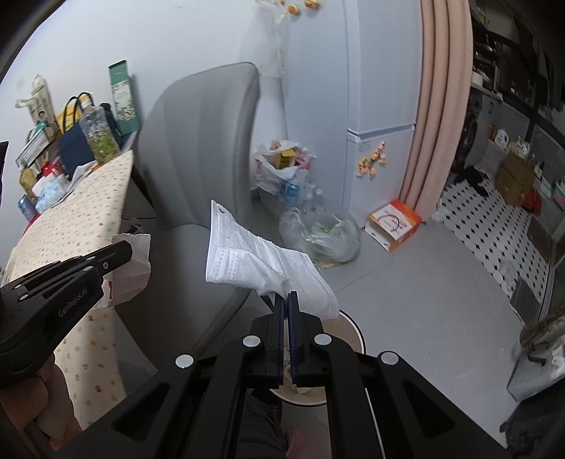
Prompt: Checking: how far is the spot at <341, 314> from my camera right now? A rough figure will do. Reply in plain English.
Response: That's 46 cm.

Prompt: Camera-to-spot at <303, 411> range? A rough figure will do. Reply in plain English.
Response: 63 cm, roughly.

Prompt: Looking at this photo, what's the depth of the spot at <167, 337>? A rough figure will do. Reply in plain English.
Response: Roughly 44 cm from the viewpoint.

